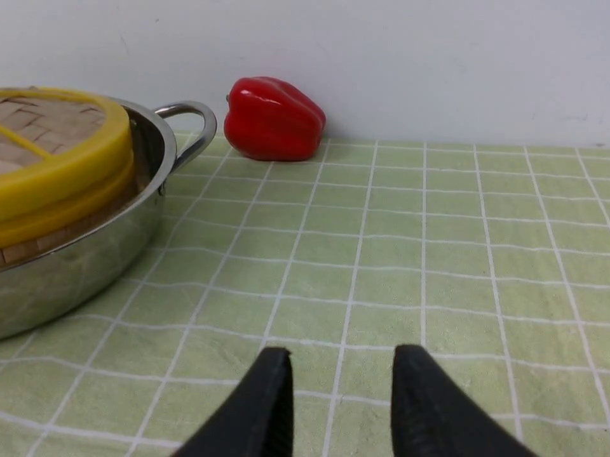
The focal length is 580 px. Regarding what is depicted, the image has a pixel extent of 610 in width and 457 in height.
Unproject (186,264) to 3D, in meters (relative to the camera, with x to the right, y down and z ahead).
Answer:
(-0.078, 0.024, 0.383)

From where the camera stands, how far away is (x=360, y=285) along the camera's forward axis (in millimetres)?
357

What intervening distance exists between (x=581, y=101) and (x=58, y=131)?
404 mm

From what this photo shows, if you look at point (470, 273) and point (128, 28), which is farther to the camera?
point (128, 28)

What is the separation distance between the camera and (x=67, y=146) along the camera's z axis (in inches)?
13.49

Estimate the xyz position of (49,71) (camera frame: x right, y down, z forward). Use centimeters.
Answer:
(-24.1, -14.8, 55.7)

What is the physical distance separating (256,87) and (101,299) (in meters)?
0.211

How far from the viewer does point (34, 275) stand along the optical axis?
293mm

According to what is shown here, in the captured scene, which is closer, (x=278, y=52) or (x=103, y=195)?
(x=103, y=195)

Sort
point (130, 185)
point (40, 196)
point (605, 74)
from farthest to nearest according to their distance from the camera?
point (605, 74) → point (130, 185) → point (40, 196)

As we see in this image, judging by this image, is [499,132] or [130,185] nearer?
[130,185]

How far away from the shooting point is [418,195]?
17.42 inches

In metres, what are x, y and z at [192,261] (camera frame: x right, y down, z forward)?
(-0.075, 0.022, 0.386)

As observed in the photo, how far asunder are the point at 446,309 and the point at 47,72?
0.440 metres

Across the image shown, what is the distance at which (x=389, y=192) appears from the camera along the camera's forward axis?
44.9 centimetres

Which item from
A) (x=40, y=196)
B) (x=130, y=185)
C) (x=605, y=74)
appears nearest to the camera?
(x=40, y=196)

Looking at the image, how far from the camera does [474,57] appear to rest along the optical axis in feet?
1.564

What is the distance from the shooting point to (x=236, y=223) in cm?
42.4

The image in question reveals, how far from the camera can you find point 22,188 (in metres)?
0.291

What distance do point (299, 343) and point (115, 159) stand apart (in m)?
0.153

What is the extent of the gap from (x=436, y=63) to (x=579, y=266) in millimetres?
215

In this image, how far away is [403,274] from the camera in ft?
1.194

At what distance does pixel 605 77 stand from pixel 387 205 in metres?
0.213
